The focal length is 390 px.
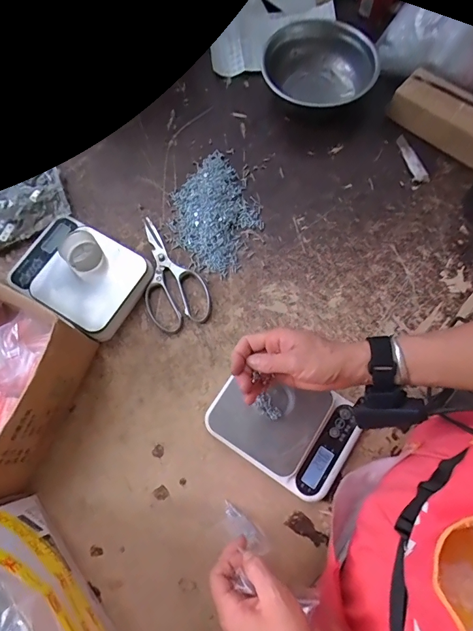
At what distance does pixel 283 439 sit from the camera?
1.713ft

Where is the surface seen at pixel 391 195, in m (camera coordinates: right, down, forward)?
(0.267, -0.207, 0.678)

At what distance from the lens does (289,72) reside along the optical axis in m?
0.748

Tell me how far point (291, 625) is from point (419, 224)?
59.5 cm

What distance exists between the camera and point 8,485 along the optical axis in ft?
1.601

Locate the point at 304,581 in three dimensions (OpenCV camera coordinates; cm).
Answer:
(8.6, 33.6, 49.7)

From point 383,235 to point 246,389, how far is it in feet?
1.248

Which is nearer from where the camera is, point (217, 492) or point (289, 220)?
point (217, 492)

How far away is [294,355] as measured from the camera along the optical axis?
0.424m

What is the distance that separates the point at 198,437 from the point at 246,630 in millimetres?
240

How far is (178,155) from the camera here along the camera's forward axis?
717mm

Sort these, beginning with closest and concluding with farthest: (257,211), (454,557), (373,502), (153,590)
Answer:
(454,557), (373,502), (153,590), (257,211)

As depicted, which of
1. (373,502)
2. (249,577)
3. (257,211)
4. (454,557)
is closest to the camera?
(454,557)

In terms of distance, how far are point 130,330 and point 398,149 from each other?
1.861 ft

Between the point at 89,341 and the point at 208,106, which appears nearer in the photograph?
the point at 89,341

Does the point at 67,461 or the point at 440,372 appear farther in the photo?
the point at 67,461

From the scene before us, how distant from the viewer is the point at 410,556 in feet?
1.076

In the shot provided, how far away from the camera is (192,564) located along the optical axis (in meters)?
0.514

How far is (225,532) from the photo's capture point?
1.716 ft

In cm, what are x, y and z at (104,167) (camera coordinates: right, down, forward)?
(-23.9, -26.8, 71.0)

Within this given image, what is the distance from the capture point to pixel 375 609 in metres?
0.391

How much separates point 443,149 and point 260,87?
36.1 cm

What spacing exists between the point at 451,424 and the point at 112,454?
444 millimetres
